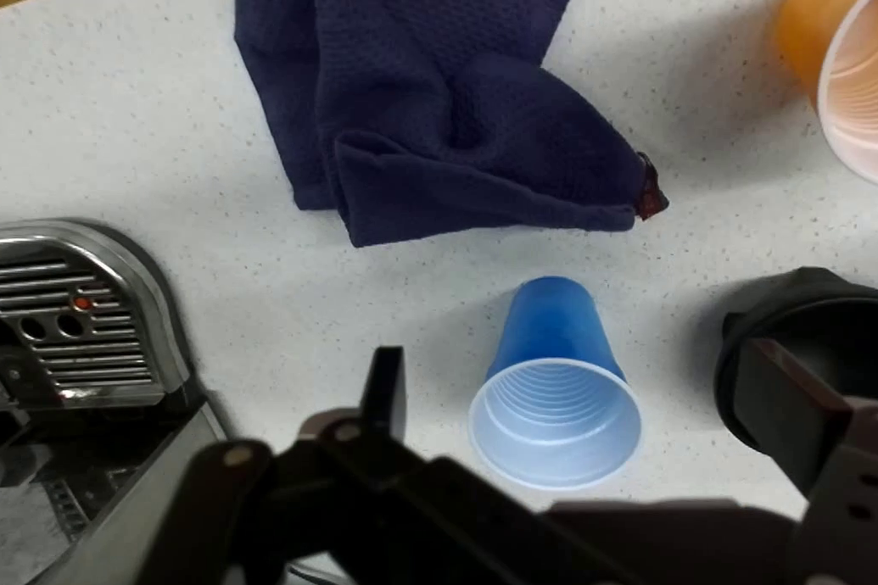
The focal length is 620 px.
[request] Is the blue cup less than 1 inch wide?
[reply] No.
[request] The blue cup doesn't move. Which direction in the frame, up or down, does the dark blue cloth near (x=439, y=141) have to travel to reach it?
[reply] Down.
